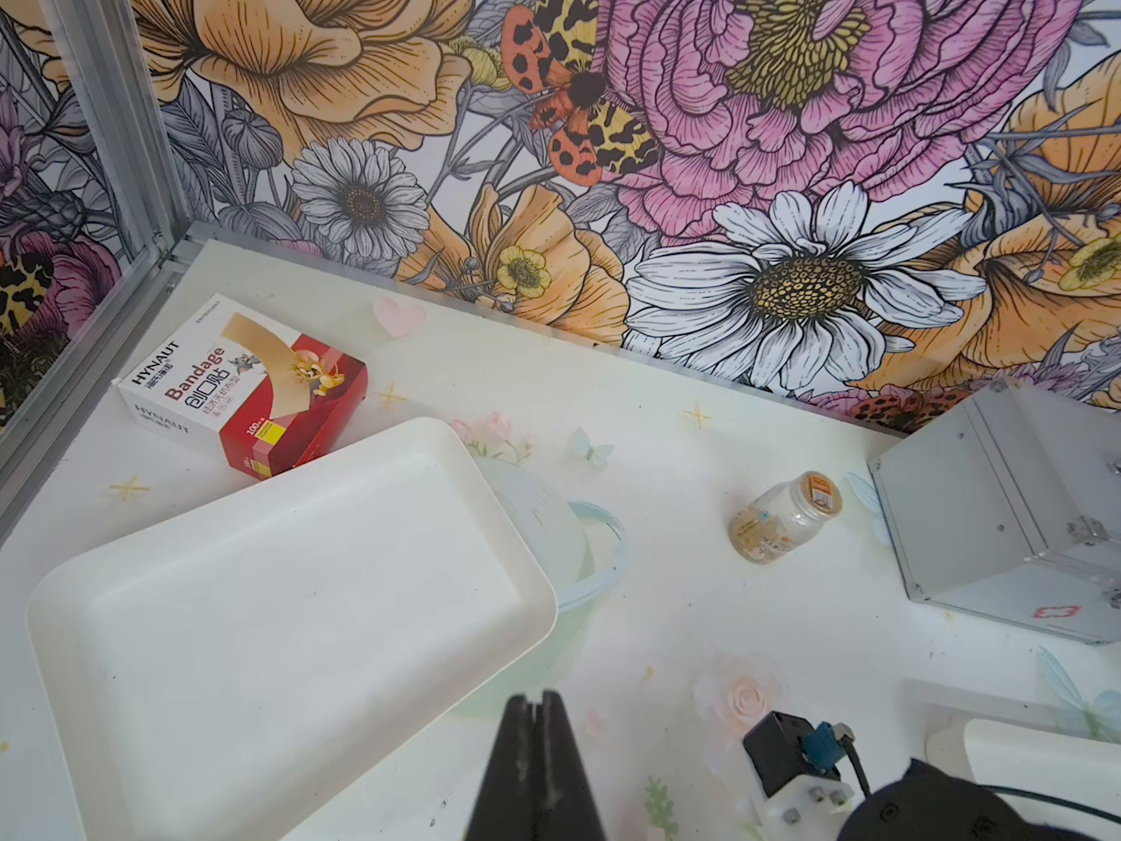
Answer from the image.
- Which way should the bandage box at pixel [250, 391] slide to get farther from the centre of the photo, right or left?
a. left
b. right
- a
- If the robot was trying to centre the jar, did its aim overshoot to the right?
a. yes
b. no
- b
